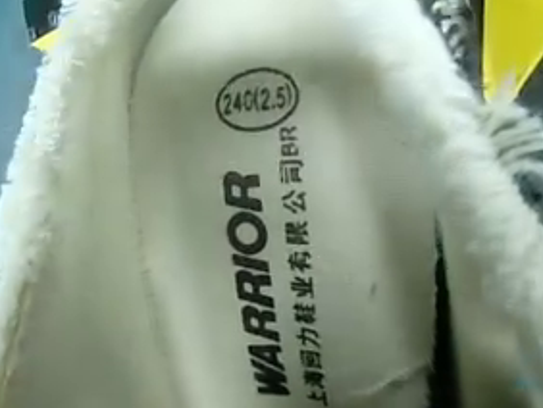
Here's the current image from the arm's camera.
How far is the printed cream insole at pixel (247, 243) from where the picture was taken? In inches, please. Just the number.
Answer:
3.5
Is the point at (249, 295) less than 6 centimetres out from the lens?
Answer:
no
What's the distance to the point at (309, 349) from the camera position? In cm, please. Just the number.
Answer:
8.6
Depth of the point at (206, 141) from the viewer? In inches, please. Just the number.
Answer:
3.4
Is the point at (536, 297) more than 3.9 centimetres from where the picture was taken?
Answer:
yes
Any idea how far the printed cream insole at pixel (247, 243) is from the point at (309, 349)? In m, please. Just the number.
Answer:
0.027
